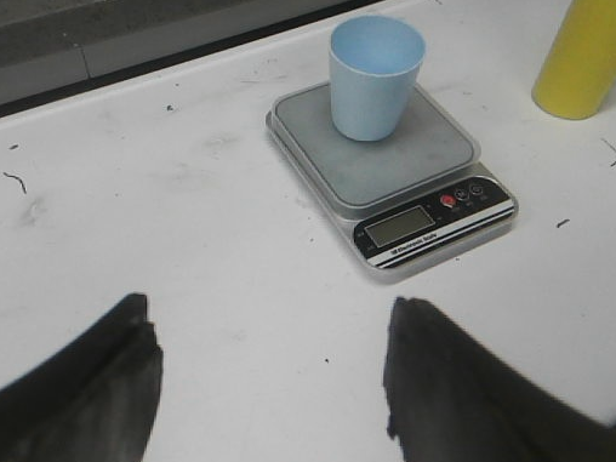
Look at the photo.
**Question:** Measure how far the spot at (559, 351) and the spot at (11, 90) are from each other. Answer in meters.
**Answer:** I'd say 0.519 m.

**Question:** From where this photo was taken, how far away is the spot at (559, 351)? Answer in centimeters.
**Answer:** 44.1 cm, roughly.

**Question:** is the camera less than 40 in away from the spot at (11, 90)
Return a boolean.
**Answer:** true

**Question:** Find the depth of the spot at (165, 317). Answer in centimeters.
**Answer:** I'd say 44.1 cm.

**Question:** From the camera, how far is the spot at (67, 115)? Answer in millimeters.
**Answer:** Its depth is about 560 mm.

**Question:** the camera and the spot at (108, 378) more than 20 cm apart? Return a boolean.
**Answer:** false

